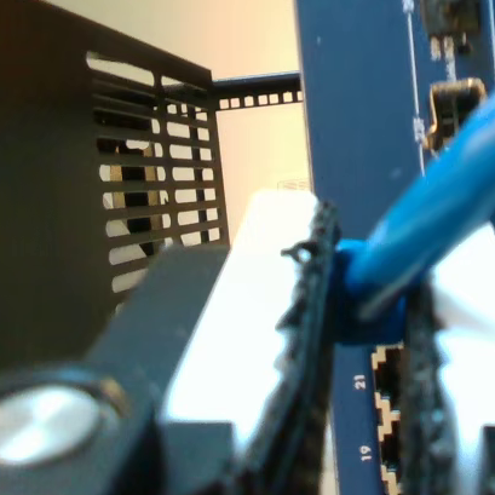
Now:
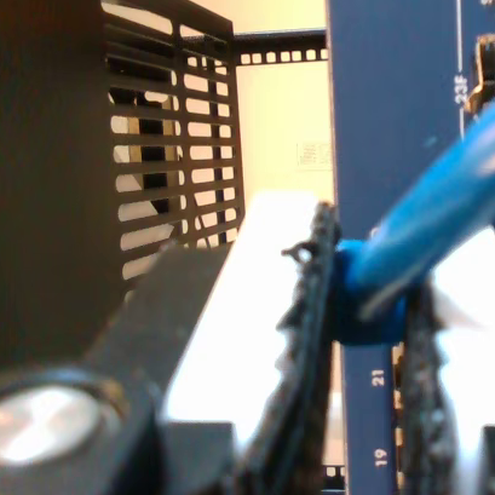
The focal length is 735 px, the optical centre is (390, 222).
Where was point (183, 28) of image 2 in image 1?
[164, 79]
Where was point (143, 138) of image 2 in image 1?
[126, 185]
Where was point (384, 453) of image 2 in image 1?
[368, 449]
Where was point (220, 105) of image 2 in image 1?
[202, 150]
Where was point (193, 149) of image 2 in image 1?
[177, 193]
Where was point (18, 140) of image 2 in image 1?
[15, 192]
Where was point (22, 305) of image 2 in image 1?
[23, 348]
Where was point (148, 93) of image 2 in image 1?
[132, 142]
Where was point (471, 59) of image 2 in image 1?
[426, 104]
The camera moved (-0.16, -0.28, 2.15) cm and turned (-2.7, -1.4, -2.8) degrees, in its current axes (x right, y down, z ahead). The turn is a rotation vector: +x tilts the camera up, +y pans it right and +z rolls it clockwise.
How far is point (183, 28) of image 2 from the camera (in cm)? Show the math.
In image 1: (164, 79)
Lens distortion: small
With the camera's turn undone = (164, 79) rotated by (2.7, 1.4, 2.8) degrees = (189, 33)
Disparity in x = 189 - 183 = 6 px, too small to triangulate
Estimated depth ≈ 50.8 cm
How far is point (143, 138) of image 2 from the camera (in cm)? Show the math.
In image 1: (126, 185)
Lens distortion: small
With the camera's turn undone = (126, 185) rotated by (2.7, 1.4, 2.8) degrees = (148, 138)
Disparity in x = 148 - 143 = 5 px, too small to triangulate
Estimated depth ≈ 42.2 cm
